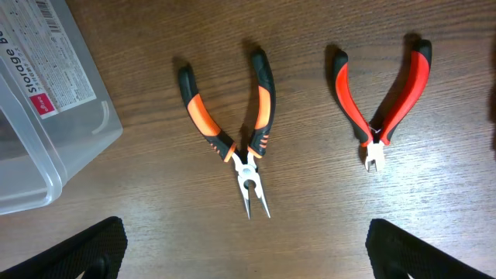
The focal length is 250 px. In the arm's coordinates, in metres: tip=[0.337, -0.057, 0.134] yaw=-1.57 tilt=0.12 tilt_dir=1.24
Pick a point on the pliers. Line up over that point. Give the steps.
Pliers: at (221, 142)
Spot straight below the gripper: (263, 123)
Offset right in the image: about -0.037 m
Offset up in the image: about -0.020 m
Image right, in the arm's axes = (cos(yaw), sin(yaw)) = (cos(-1.57), sin(-1.57)) = (0.001, -1.000)
Image up, in the arm's axes = (-sin(yaw), cos(yaw)) = (1.000, 0.001)
Move = offset right * image right + offset up * image up = -0.037 * (0.001, -1.000) + (-0.020) * (1.000, 0.001) = (-0.020, 0.037) m
Target = tip + move = (0.337, -0.057) + (-0.020, 0.037) = (0.317, -0.020) m
Length of the move = sqrt((-0.020)^2 + 0.037^2) = 0.042 m
Lined up before the move (within 0.02 m)? 0.042 >= 0.02, so no
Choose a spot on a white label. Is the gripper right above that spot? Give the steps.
White label: at (33, 27)
Spot straight below the gripper: (263, 123)
Offset right in the image: about -0.158 m
Offset up in the image: about 0.074 m
Image right, in the arm's axes = (cos(yaw), sin(yaw)) = (cos(-1.57), sin(-1.57)) = (0.001, -1.000)
Image up, in the arm's axes = (-sin(yaw), cos(yaw)) = (1.000, 0.001)
Move = offset right * image right + offset up * image up = -0.158 * (0.001, -1.000) + 0.074 * (1.000, 0.001) = (0.074, 0.158) m
Target = tip + move = (0.337, -0.057) + (0.074, 0.158) = (0.411, 0.101) m
Length of the move = sqrt(0.074^2 + 0.158^2) = 0.174 m
Lined up (within 0.02 m)? 0.174 >= 0.02, so no
